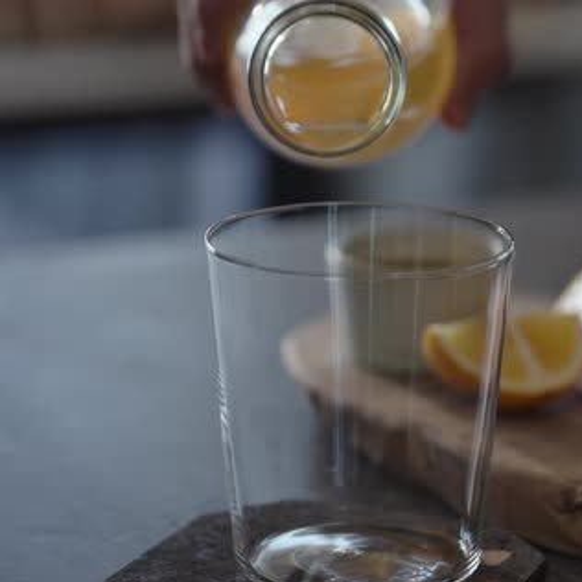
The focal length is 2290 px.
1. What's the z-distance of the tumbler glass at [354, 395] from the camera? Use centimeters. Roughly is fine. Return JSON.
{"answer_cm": 75}
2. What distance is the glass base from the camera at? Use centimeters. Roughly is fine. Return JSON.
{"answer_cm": 69}
